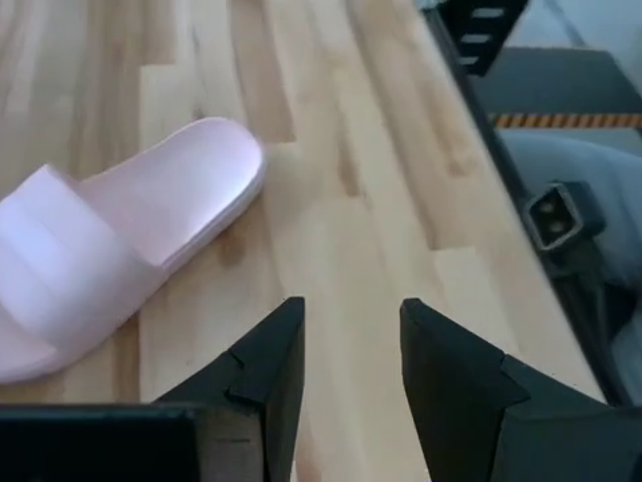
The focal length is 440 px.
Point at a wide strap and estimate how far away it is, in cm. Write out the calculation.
Position in the image: (63, 272)
Opposite edges: (6, 313), (102, 219)
Apparent size = √((102 − 6)² + (313 − 219)²) = 134 px
Actual size ≈ 7.2 cm
Distance = focal length × actual size / apparent size = 440 × 7.2 / 134 = 23.6 cm
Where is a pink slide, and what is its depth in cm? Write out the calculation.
Position in the image: (78, 247)
Opposite edges: (24, 183), (132, 314)
Apparent size = √((132 − 24)² + (314 − 183)²) = 170 px
Actual size ≈ 10.0 cm
Distance = focal length × actual size / apparent size = 440 × 10.0 / 170 = 25.9 cm
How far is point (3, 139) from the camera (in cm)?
34.4
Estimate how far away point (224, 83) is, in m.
0.412
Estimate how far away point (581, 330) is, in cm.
34.1
